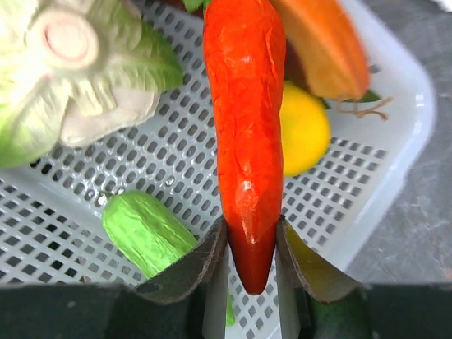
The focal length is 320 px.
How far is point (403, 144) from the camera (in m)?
0.209
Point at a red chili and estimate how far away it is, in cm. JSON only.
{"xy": [245, 39], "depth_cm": 14.4}
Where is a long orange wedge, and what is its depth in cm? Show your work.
Location: (321, 34)
Edge pixels: (295, 48), (350, 19)
Size in the image = √((350 − 295)² + (48 − 19)²) = 62 px
Physical size ≈ 3.2 cm
Distance = focal length × physical size ÷ size in the image = 320 × 3.2 ÷ 62 = 16.5 cm
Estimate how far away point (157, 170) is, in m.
0.275
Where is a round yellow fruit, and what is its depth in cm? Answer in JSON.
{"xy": [305, 127], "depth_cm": 23.6}
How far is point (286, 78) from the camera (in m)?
0.218
